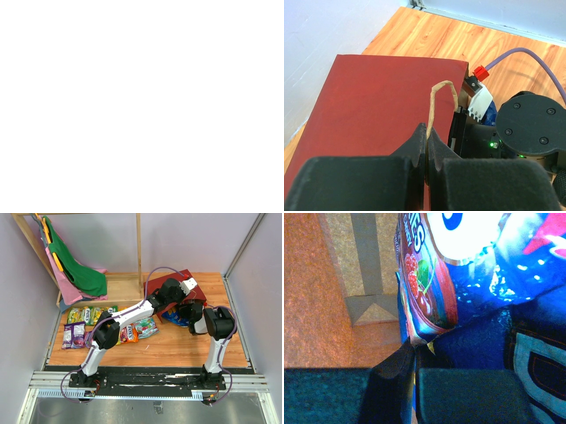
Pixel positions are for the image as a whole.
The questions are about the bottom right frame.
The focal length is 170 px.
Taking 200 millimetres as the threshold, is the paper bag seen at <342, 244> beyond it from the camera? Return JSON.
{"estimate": true}
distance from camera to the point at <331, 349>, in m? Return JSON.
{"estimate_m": 0.252}
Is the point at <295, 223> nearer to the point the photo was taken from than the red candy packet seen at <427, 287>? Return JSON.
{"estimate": false}
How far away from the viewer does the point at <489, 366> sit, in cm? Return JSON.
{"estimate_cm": 7.9}
